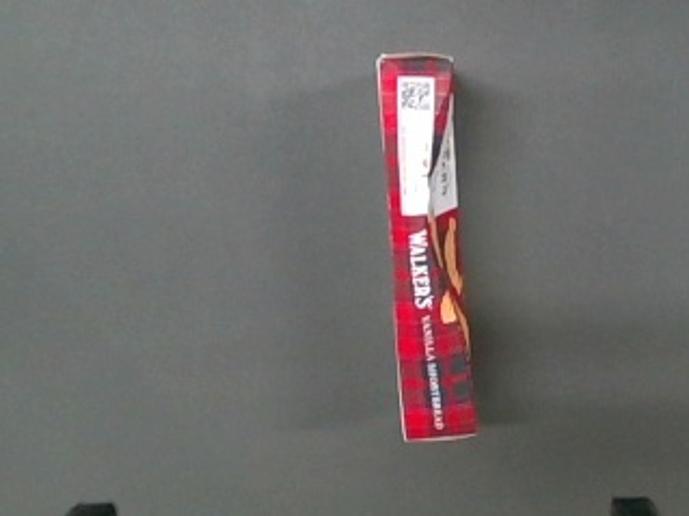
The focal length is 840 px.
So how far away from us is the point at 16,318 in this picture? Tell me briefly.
The point at 16,318 sits about 588 mm away.
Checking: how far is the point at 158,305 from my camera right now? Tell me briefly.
576 mm from the camera.
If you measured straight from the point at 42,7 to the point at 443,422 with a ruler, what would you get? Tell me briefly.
Best guess: 366 mm.
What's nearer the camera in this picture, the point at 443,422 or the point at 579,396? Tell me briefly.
Going with the point at 443,422.
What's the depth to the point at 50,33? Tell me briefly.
That's 556 mm.
